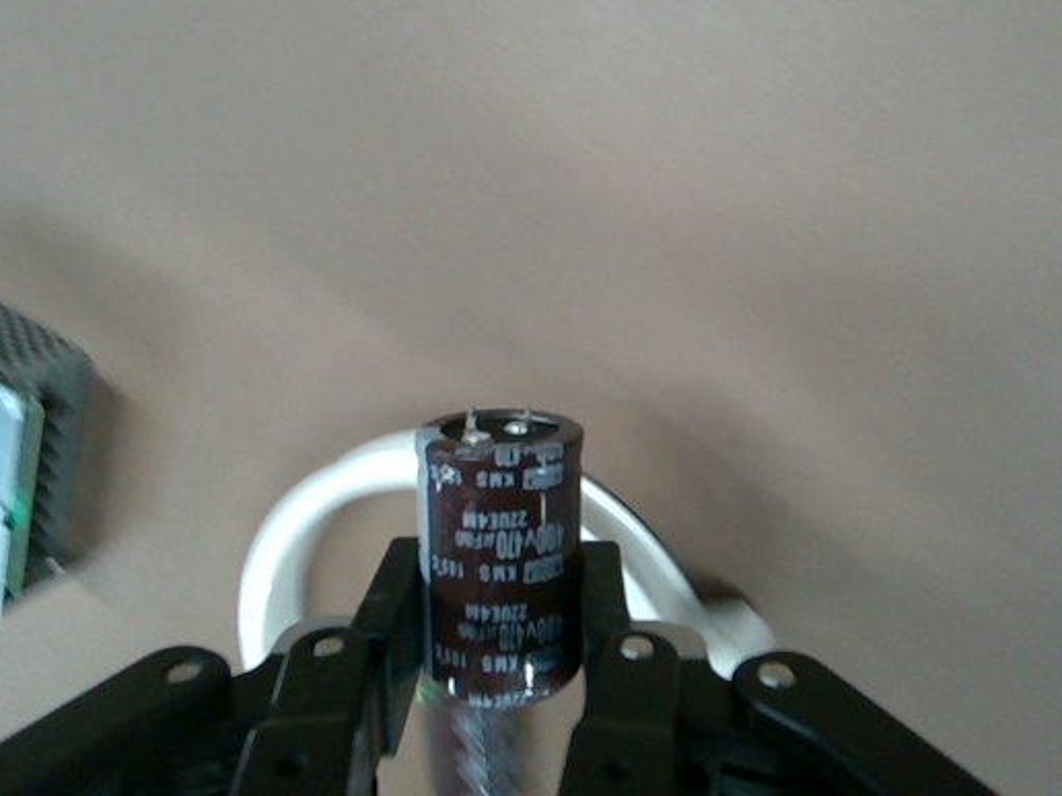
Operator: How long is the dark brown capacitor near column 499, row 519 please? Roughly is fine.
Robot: The actual length of the dark brown capacitor near column 499, row 519 is close to 5 cm.
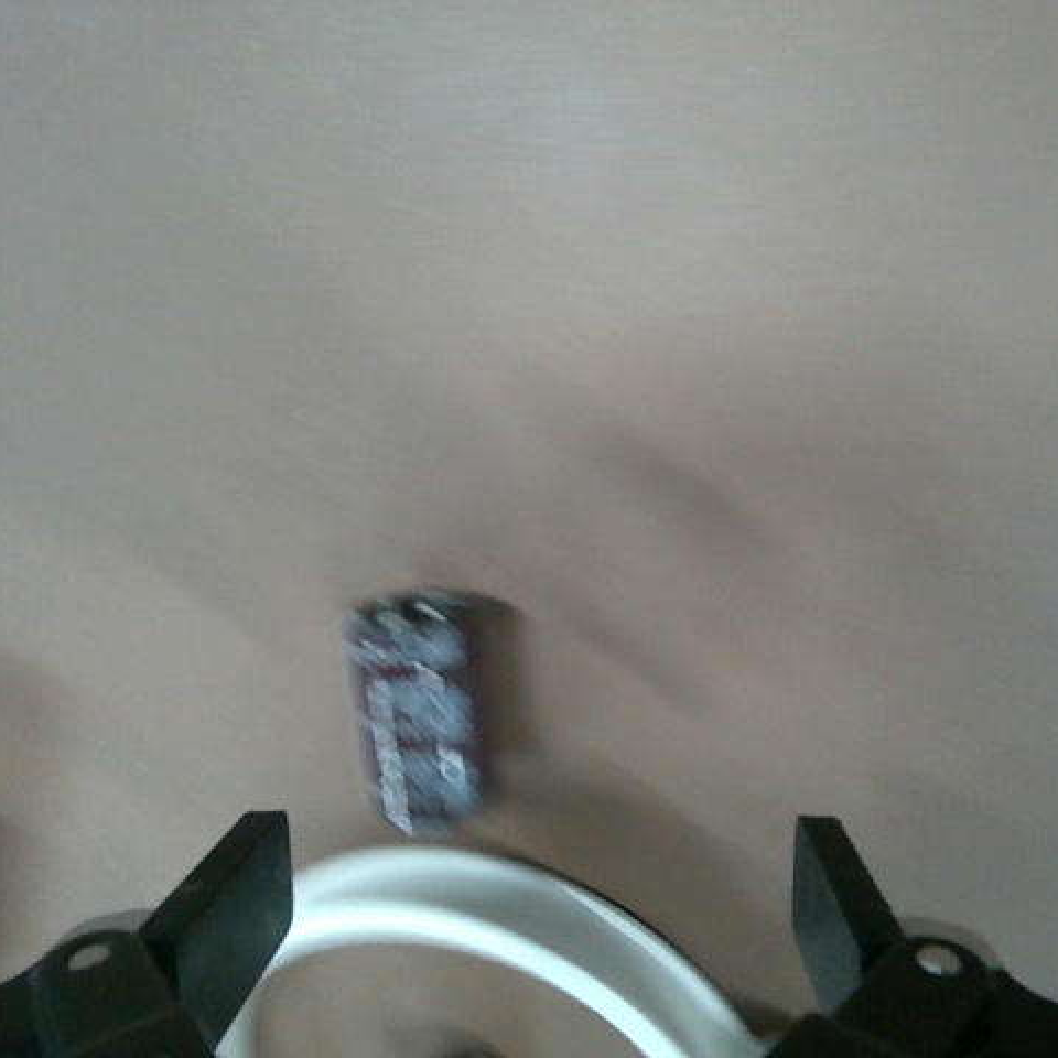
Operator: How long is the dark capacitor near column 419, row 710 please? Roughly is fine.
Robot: The actual length of the dark capacitor near column 419, row 710 is close to 5 cm.
